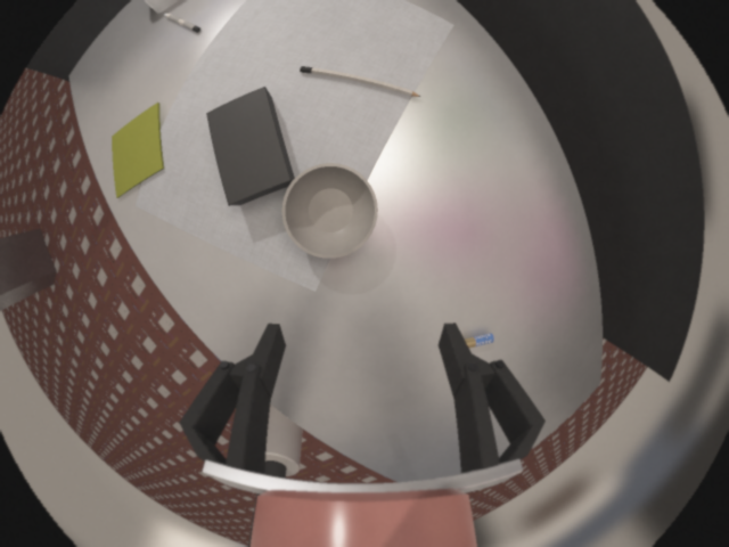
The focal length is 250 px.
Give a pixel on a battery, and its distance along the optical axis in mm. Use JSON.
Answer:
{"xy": [480, 340], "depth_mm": 302}

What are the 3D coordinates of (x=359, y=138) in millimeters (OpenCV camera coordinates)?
(-5, -143, 234)

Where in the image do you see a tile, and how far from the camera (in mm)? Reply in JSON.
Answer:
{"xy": [137, 150], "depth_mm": 192}

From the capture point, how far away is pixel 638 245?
0.286 meters

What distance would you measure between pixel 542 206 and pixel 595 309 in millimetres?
288

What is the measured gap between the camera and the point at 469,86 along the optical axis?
22.5 cm

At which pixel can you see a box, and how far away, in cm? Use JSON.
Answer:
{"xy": [250, 147], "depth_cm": 19.5}

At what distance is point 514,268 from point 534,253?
4.4 cm

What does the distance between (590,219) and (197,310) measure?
78.7 centimetres

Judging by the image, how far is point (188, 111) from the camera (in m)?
0.197

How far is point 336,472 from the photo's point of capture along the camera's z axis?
48.95 inches

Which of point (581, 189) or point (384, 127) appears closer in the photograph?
point (384, 127)

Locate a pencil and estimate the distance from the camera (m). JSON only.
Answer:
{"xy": [358, 80], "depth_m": 0.210}

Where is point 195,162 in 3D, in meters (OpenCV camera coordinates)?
(-0.195, -0.128, 0.217)

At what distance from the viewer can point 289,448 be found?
34.7 centimetres

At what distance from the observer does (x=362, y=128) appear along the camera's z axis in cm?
23.1

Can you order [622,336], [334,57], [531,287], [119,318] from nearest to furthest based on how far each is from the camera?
[334,57]
[531,287]
[622,336]
[119,318]

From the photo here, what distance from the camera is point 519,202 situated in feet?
0.888

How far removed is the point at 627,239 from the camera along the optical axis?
1.031 ft

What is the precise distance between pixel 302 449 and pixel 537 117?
1.655 meters

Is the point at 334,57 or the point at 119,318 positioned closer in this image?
the point at 334,57

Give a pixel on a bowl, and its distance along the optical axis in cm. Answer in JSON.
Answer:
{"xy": [329, 210], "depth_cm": 24.7}
